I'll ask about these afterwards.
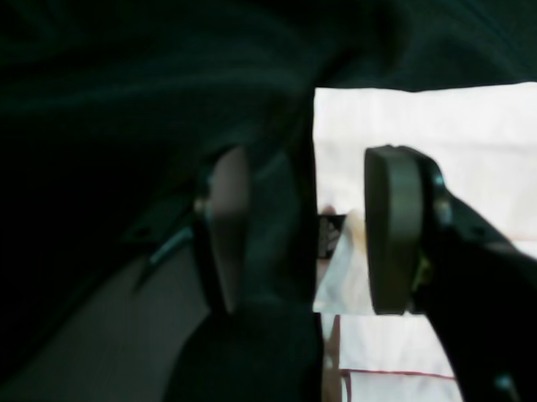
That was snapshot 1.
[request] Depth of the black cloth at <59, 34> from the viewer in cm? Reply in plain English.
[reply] The camera is separated from the black cloth at <59, 34> by 19.7 centimetres.
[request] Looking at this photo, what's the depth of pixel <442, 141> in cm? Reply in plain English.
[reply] Along the camera's viewing axis, pixel <442, 141> is 16.8 centimetres out.
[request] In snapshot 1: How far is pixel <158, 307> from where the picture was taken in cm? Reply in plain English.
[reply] The picture puts pixel <158, 307> at a depth of 8.0 centimetres.
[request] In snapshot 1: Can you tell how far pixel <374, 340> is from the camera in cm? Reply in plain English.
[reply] Pixel <374, 340> sits 17.8 centimetres from the camera.
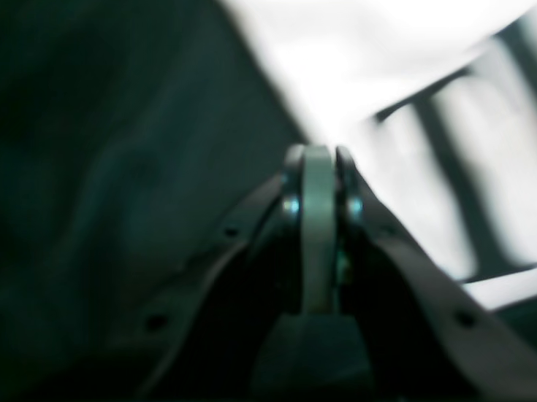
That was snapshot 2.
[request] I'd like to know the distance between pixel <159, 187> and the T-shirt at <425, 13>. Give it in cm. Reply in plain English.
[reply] The T-shirt at <425, 13> lies at a distance from pixel <159, 187> of about 14.6 centimetres.
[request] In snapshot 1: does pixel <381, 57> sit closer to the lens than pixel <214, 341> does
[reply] yes
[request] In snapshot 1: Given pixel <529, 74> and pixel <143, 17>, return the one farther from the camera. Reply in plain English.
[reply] Of the two, pixel <529, 74> and pixel <143, 17>, the farther is pixel <143, 17>.
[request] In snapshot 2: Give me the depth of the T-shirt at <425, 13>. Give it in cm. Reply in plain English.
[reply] Relative to the camera, the T-shirt at <425, 13> sits at a depth of 14.0 centimetres.
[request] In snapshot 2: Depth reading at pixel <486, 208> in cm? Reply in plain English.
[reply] Pixel <486, 208> is at a depth of 13.2 centimetres.
